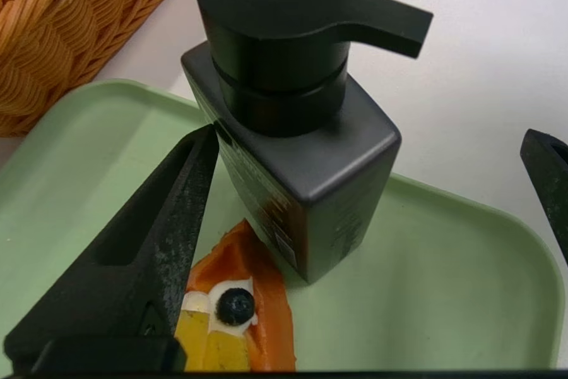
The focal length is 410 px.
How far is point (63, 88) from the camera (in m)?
0.22
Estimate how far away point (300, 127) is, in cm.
9.4
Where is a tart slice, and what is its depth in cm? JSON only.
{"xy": [250, 303], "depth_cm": 14.0}
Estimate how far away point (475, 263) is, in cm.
19.0
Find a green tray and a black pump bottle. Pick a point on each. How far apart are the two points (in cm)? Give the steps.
Green tray: at (439, 278), depth ≈ 18.7 cm
Black pump bottle: at (308, 165), depth ≈ 9.6 cm
Offset in the image plane ≈ 7.7 cm
Depth offset = 18.7 - 9.6 = 9.1 cm
Straight-line distance = sqrt(offset in the image plane^2 + depth offset^2) = sqrt(7.7^2 + 9.1^2) = 11.9 cm
